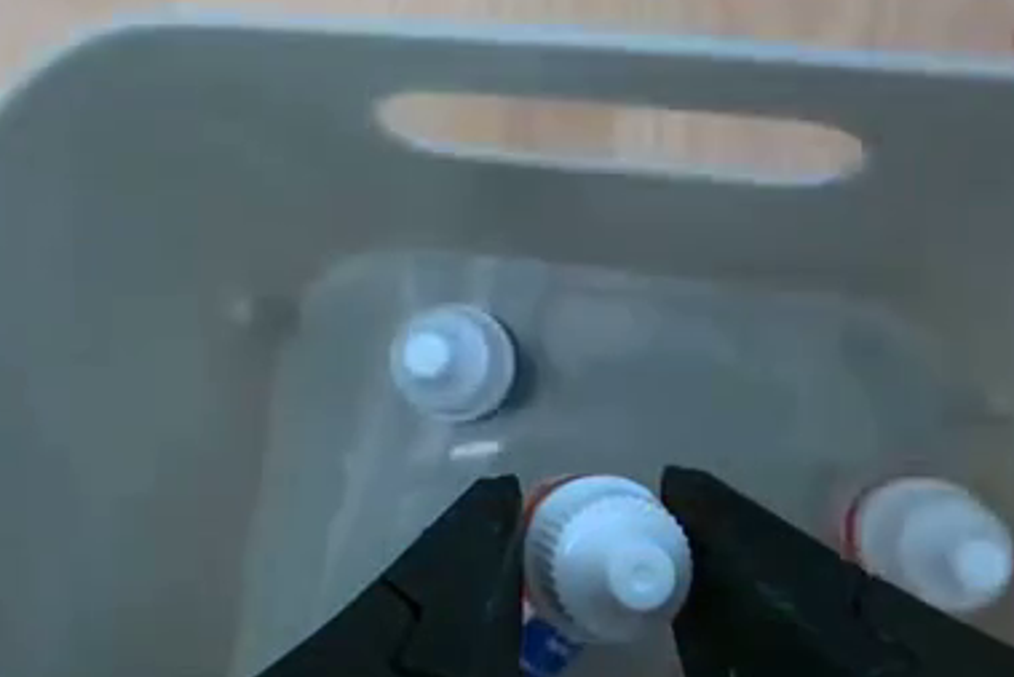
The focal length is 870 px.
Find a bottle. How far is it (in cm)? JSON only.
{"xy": [921, 533], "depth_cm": 11.6}
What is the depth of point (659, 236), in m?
0.138
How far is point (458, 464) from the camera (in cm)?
15.9
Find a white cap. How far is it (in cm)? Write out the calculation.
Pixel: (608, 563)
Edge pixels: (608, 477), (608, 640)
Apparent span = 640 − 477 = 163 px
True span ≈ 1.7 cm
Distance from the camera = focal length × true span / apparent span = 870 × 1.7 / 163 = 9.1 cm
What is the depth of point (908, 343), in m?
0.148
